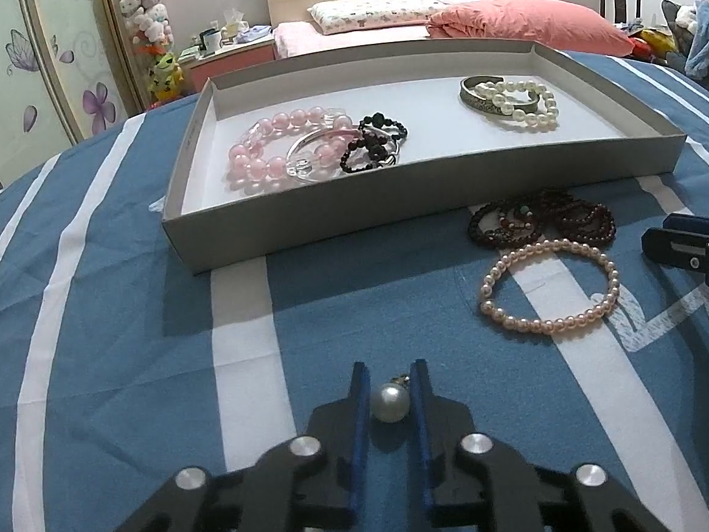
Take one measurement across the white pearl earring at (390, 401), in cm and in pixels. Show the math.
Actual size ≈ 1.5 cm
Endpoints: (390, 378), (390, 423)
Apparent size = 423 − 378 = 45 px
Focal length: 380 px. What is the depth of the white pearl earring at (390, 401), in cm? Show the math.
Distance from the camera = focal length × actual size ÷ apparent size = 380 × 1.5 ÷ 45 = 12.7 cm
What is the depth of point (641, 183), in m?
0.20
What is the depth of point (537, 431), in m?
0.11
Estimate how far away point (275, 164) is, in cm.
19.6
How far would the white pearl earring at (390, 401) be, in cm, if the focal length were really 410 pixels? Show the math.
Distance from the camera = focal length × actual size ÷ apparent size = 410 × 1.5 ÷ 45 = 13.7 cm
